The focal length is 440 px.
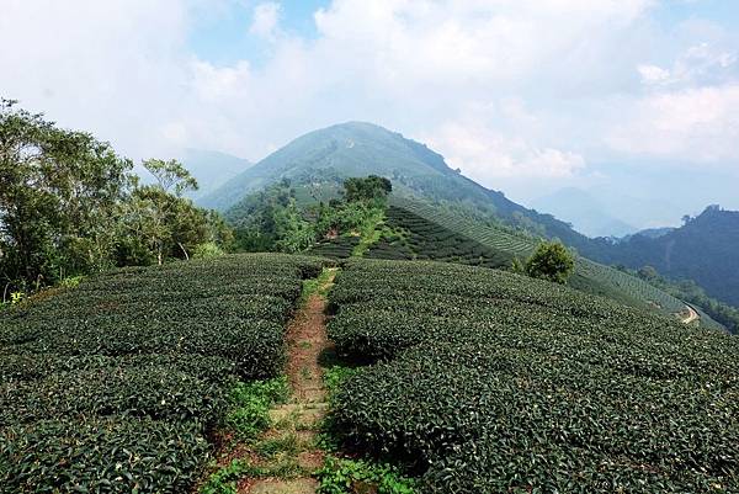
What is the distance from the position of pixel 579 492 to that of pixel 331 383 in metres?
6.92

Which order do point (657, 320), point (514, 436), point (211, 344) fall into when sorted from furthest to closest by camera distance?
1. point (657, 320)
2. point (211, 344)
3. point (514, 436)

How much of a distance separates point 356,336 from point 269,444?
4341 mm

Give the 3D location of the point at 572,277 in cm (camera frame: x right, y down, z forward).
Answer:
(3415, 519, 7350)

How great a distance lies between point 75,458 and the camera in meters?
5.91

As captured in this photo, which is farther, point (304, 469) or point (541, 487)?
point (304, 469)

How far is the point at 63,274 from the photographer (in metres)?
24.5

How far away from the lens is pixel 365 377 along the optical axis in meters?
9.52

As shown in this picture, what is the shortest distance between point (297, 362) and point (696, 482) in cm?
966

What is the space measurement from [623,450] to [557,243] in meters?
30.9

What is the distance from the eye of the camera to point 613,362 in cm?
1088

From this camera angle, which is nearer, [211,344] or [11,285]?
[211,344]

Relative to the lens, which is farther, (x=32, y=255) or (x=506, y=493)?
(x=32, y=255)

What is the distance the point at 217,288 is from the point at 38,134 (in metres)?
13.2

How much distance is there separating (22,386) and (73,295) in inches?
416

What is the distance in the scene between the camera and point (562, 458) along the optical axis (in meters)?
6.40

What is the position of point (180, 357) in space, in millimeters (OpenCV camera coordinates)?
(-4373, 2564, 10086)

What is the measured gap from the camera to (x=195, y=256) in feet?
132

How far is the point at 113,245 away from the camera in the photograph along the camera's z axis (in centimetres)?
2942

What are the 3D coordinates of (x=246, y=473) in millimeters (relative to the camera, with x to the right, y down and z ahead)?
(-2136, 3951, 7602)

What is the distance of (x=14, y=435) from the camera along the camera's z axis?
650 cm

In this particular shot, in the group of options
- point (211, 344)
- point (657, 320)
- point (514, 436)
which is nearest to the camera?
point (514, 436)

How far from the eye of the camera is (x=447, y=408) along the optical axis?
778cm
